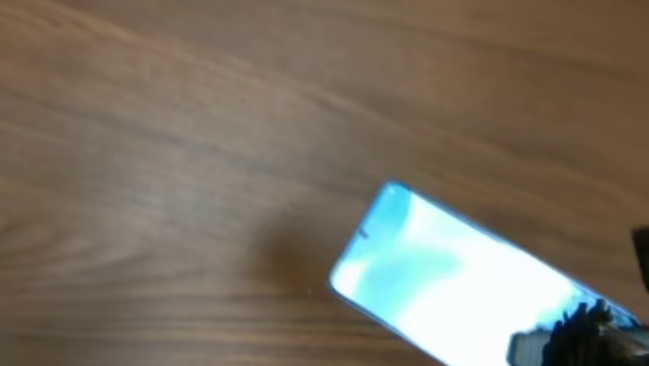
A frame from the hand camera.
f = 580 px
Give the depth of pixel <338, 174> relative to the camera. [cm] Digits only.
47.9

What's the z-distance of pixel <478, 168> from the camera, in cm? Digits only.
52.9

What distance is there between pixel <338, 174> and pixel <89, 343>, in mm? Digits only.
231

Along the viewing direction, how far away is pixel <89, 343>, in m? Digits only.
0.399

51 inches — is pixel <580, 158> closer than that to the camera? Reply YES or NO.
YES.

